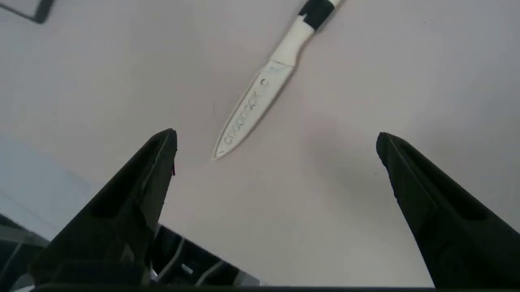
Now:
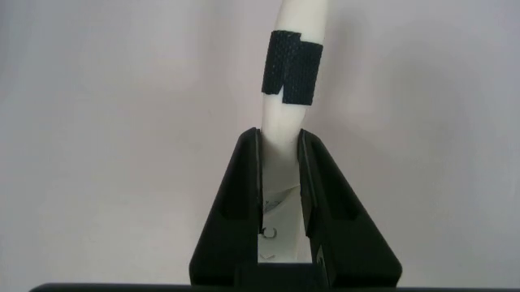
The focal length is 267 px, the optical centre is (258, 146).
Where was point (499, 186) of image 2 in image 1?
[478, 88]
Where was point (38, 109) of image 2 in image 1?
out of view
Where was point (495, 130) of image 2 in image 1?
[485, 39]
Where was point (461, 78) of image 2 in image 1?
out of view
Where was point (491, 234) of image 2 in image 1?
[463, 130]
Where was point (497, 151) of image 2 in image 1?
[483, 57]
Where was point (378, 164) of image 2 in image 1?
[370, 58]
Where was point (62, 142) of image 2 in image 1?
[132, 21]
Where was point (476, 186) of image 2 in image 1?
[456, 86]
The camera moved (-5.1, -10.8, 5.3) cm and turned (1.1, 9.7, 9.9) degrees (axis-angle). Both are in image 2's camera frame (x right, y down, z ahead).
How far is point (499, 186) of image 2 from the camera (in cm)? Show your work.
Match in image 1: (478, 88)
Lens distortion: small
Without the rotation = (478, 88) rotated by (-1.1, -9.7, -9.9) degrees = (399, 70)
Parallax in y = 70 - 186 = -116 px
Pixels from centre = 70 - 146 = -76 px
Depth = (focal length × move down - pixels from centre × move ahead) / parallax = (267 × (-10.8) - (-76) × 5.3) / (-116) = (-2883.6 - (-402.8)) / (-116) = -2480.8 / (-116) = 21.4 cm
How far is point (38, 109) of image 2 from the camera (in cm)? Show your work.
Match in image 1: out of view, so can't triangulate
Depth by eye ≈ 23.5 cm
